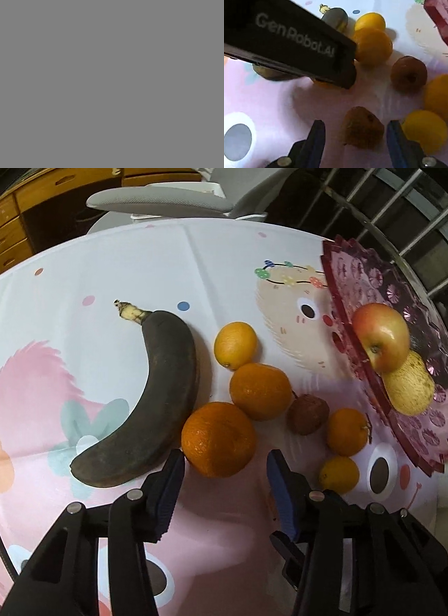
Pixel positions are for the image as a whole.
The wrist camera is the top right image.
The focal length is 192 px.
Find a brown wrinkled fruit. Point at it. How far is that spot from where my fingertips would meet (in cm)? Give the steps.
Where the fingertips would meet: pixel (357, 128), depth ≈ 12.9 cm
Brown wrinkled fruit: pixel (362, 130), depth ≈ 13.2 cm
Ahead = object depth − fingertip depth = 13.2 − 12.9 = 0.3 cm
Right of the fingertips ≈ 0.4 cm
Down from the fingertips ≈ 0.3 cm
Straight-line distance = √(ahead² + right² + down²) = √(0.3² + 0.4² + 0.3²) = 0.6 cm
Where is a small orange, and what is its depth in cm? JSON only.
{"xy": [423, 130], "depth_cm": 12.0}
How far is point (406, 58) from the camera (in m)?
0.16
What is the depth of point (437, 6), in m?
0.14
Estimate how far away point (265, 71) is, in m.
0.19
